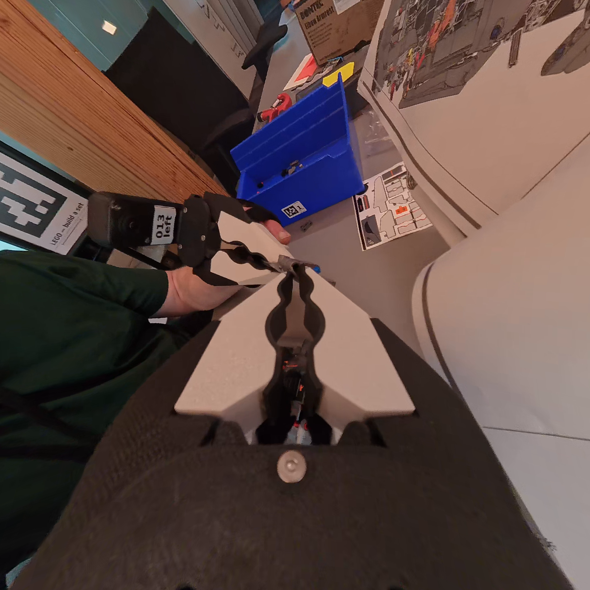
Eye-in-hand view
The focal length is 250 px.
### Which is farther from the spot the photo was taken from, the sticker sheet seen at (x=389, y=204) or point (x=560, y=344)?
The sticker sheet seen at (x=389, y=204).

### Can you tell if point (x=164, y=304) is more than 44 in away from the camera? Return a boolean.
False

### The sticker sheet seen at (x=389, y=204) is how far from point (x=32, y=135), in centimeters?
74.4 cm.

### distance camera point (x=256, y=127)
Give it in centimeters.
76.5 cm.

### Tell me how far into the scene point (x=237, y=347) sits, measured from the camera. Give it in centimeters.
8.2 cm.

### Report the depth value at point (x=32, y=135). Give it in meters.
0.523 m.

